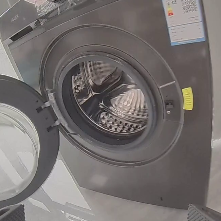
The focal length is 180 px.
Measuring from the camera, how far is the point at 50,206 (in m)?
0.803

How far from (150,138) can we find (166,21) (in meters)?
0.311

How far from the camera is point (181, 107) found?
39.8cm

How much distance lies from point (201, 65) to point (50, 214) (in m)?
0.880

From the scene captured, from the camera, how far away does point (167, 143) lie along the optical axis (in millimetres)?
473

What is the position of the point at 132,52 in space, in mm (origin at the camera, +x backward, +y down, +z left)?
(-385, -130, -50)

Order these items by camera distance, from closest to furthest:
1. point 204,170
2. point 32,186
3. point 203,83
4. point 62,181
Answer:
point 203,83 → point 204,170 → point 32,186 → point 62,181

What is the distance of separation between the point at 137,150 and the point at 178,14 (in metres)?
0.386

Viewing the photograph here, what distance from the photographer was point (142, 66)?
396 millimetres

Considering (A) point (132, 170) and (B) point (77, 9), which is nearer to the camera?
(B) point (77, 9)

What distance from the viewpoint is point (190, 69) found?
34.5 cm

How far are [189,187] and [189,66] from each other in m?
0.395

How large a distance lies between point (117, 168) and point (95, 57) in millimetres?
399

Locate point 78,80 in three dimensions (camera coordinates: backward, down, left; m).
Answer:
(-0.568, -0.098, 0.105)

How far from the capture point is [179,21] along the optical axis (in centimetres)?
30.6

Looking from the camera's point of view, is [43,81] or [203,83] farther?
[43,81]

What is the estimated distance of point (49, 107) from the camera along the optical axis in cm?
57.4

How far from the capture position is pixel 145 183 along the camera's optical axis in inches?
23.66

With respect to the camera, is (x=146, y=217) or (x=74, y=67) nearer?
(x=74, y=67)

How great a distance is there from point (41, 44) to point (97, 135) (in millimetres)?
353

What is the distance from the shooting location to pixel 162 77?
1.270 ft

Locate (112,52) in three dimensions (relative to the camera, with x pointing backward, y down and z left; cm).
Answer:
(-40.9, -13.7, -0.6)

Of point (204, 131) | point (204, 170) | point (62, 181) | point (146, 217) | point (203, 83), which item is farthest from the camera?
point (62, 181)
